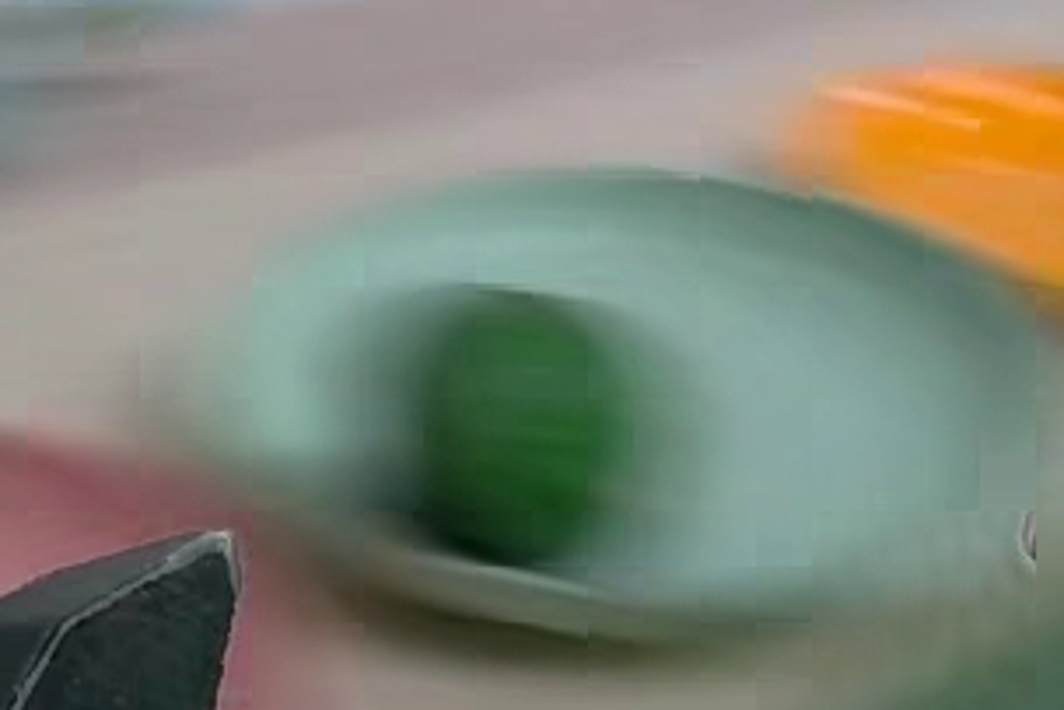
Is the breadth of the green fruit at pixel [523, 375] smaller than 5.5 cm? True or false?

True.

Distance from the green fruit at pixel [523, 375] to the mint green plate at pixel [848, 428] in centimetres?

10.2 cm.

